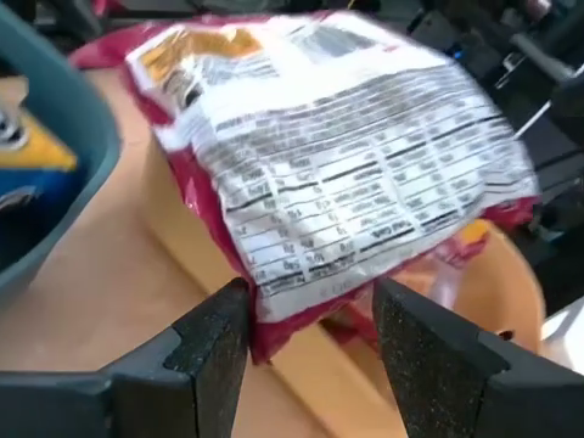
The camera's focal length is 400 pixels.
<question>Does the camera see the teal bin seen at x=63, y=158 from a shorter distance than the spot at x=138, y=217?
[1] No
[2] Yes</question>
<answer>2</answer>
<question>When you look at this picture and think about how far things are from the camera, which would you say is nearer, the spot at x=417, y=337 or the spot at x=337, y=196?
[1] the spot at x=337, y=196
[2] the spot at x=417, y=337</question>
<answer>2</answer>
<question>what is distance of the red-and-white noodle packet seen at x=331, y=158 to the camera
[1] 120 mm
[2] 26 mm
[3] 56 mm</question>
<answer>1</answer>
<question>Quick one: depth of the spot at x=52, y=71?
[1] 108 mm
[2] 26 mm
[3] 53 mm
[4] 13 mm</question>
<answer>1</answer>
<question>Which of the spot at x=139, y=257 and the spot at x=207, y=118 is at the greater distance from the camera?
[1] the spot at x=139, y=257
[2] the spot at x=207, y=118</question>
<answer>1</answer>
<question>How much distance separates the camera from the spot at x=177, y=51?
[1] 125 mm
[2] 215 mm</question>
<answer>1</answer>
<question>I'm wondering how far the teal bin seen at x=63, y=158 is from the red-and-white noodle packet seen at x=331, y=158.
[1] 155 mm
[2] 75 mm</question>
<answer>2</answer>
